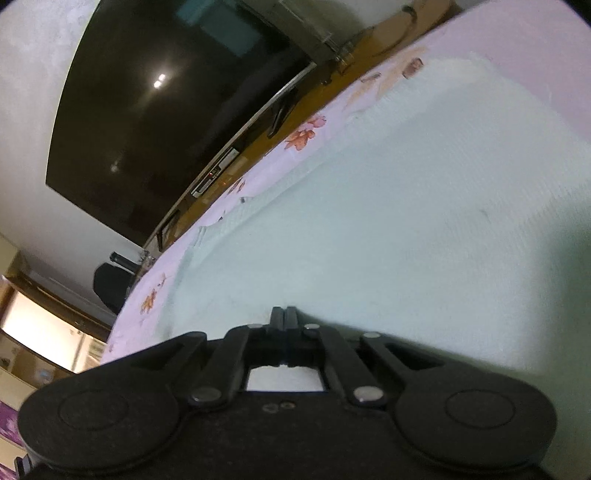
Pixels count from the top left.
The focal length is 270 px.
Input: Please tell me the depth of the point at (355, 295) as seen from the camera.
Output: 13.7 centimeters
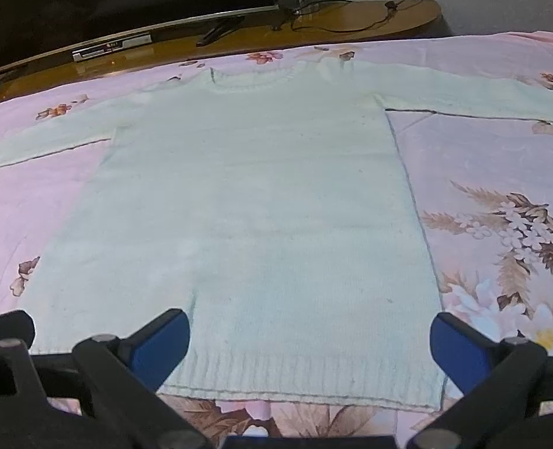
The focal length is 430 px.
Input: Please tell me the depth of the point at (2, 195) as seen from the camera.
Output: 50.5 centimeters
